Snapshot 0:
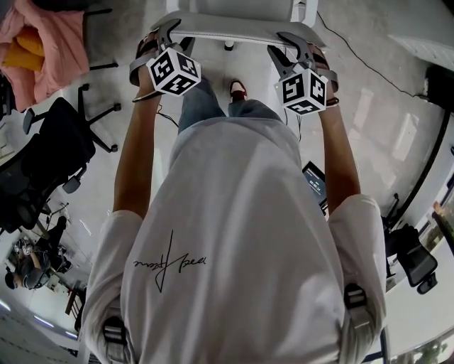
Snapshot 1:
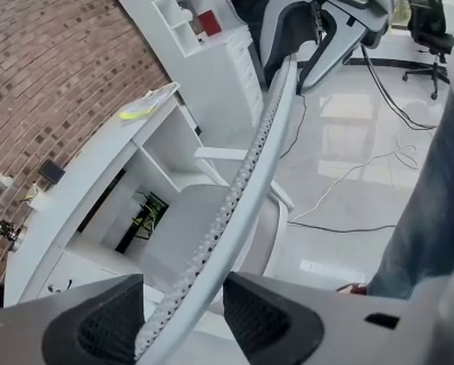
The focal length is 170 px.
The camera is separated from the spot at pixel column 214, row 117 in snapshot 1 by 159.8 cm.
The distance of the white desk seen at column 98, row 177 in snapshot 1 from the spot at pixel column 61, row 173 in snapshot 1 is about 44.5 cm.
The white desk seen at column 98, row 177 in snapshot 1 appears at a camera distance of 48.7 cm.
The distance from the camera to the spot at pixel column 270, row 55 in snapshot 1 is 16.2 cm.
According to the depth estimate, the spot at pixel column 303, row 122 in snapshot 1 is 138.2 cm from the camera.
